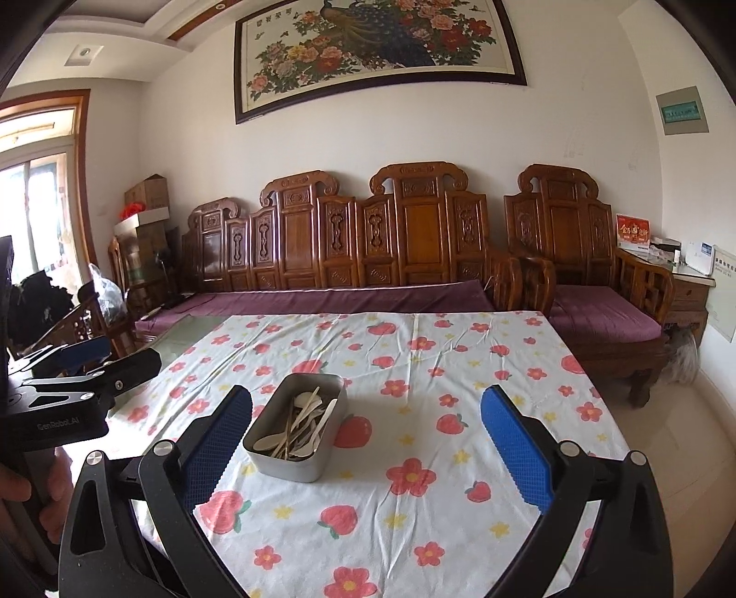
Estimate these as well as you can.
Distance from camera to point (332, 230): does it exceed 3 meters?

Nope.

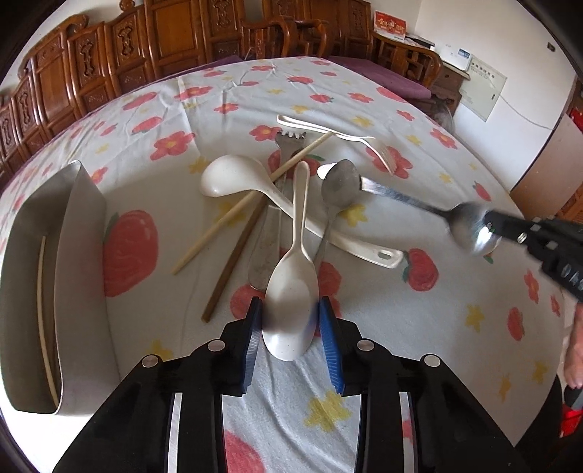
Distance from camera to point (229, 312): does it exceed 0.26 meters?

Nope.

